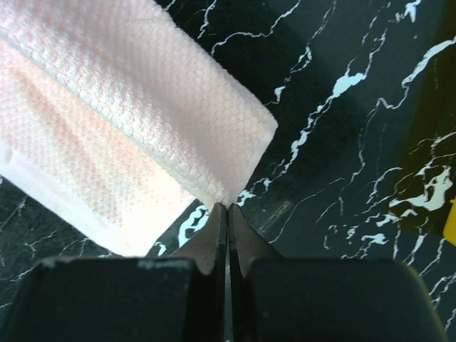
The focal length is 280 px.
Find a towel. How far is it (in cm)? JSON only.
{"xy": [125, 125], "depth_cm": 15.2}
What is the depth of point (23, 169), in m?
0.209
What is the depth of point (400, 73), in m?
0.216
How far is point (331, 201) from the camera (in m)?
0.235
